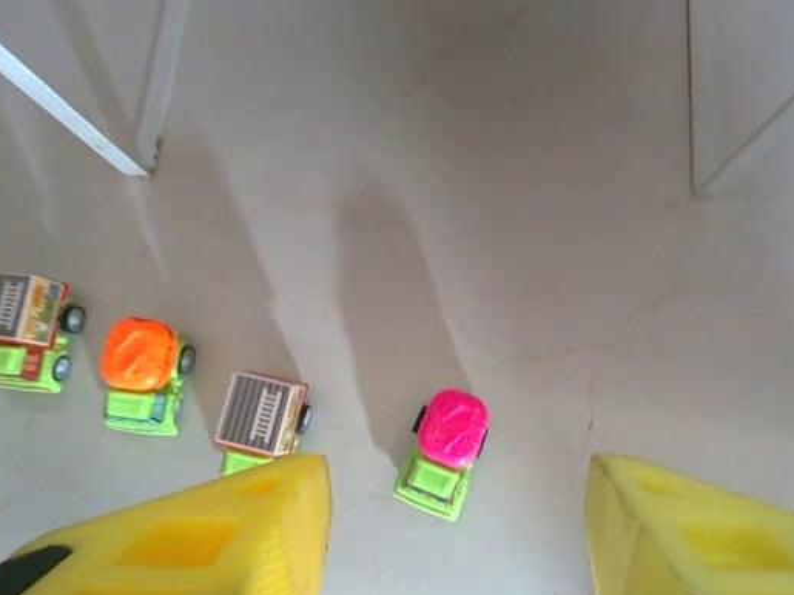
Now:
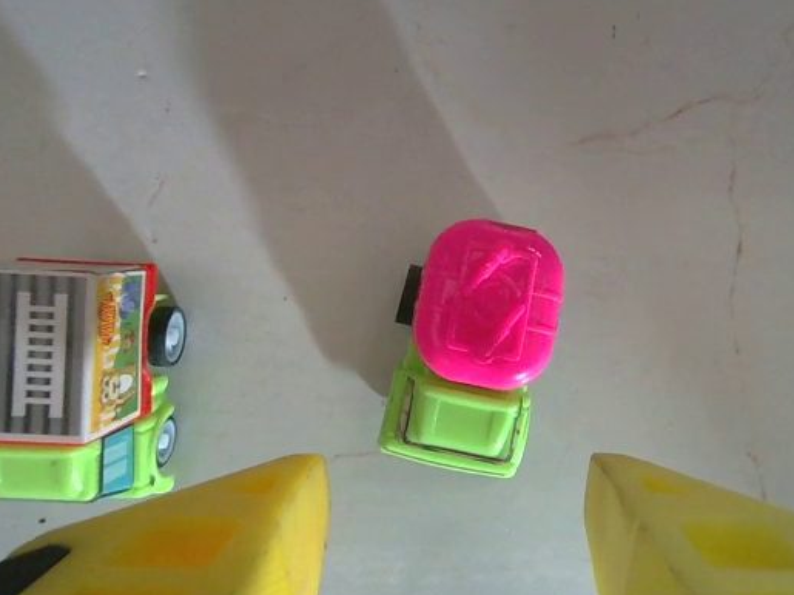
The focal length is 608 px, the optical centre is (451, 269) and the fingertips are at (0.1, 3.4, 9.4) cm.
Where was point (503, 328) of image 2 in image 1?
[456, 438]
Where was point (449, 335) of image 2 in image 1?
[433, 437]
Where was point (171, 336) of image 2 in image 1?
[305, 419]
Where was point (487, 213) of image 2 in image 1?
[463, 387]
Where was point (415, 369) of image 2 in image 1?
[416, 453]
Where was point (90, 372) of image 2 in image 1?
[282, 427]
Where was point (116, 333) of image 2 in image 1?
[292, 413]
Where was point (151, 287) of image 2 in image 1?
[305, 395]
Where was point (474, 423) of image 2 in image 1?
[437, 479]
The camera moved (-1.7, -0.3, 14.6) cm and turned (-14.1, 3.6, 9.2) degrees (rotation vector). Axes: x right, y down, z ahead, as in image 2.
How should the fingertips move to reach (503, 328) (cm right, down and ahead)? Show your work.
Match in image 1: (456, 438)
Lens distortion: small
Without the rotation = (456, 438) rotated by (14.1, -3.6, -9.2) degrees = (432, 285)
Parallax in x = 432 - 503 = -71 px
Pixels from centre = 432 - 451 = -19 px
Depth = (focal length * move right - pixels from centre * move ahead) / parallax = (608 * (-1.7) - (-19) * 14.6) / (-71) = (-1033.6 - (-277.4)) / (-71) = -756.2 / (-71) = 10.7 cm
Right of the camera = (x - centre x) * depth / focal length = (503 - 451) * 10.7 / 608 = 0.9 cm
Down from the camera = (y - centre y) * depth / focal length = (328 - 269) * 10.7 / 608 = 1.0 cm
From the fingertips = (right, down, depth) - fingertips = (0.9, 1.0, 10.7) - (0.1, 3.4, 9.4) = (0.8, -2.4, 1.3) cm
Between the fingers? no
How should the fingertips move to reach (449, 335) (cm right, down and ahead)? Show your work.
Match in image 1: (433, 437)
Lens distortion: small
Without the rotation = (433, 437) rotated by (14.1, -3.6, -9.2) degrees = (410, 288)
Parallax in y = 288 - 335 = -47 px
Pixels from centre = 288 - 269 = 19 px
Depth = (focal length * move down - pixels from centre * move ahead) / parallax = (608 * (-0.3) - 19 * 14.6) / (-47) = (-182.4 - 277.4) / (-47) = -459.8 / (-47) = 9.8 cm
Right of the camera = (x - centre x) * depth / focal length = (449 - 451) * 9.8 / 608 = 0.0 cm
Down from the camera = (y - centre y) * depth / focal length = (335 - 269) * 9.8 / 608 = 1.1 cm
From the fingertips = (right, down, depth) - fingertips = (0.0, 1.1, 9.8) - (0.1, 3.4, 9.4) = (-0.1, -2.3, 0.4) cm
Between the fingers? no
